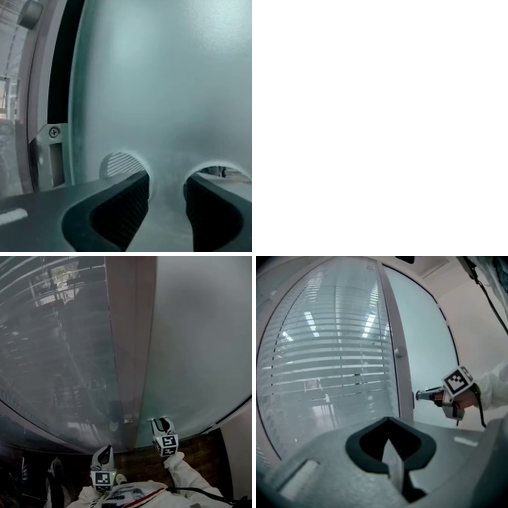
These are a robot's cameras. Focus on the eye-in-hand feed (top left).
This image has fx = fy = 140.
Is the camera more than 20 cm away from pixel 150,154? No.
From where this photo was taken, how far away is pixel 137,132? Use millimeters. Pixel 137,132 has a depth from the camera of 125 mm.
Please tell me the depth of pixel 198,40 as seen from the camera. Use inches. From the lens, pixel 198,40 is about 3.6 in away.
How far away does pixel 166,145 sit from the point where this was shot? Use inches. Pixel 166,145 lies at roughly 4.6 in from the camera.
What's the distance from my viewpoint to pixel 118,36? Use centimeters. The distance from the camera to pixel 118,36 is 11.9 cm.
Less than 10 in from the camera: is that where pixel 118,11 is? Yes.
